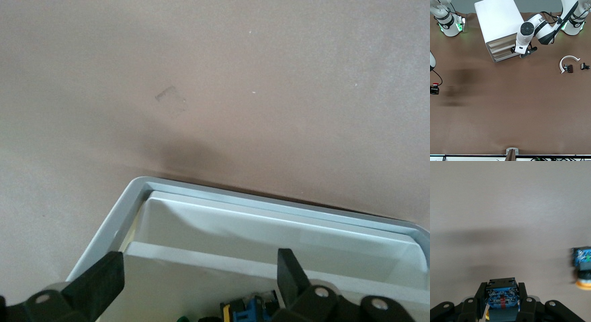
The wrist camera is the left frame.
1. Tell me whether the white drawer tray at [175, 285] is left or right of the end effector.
left
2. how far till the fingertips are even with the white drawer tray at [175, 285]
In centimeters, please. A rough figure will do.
2
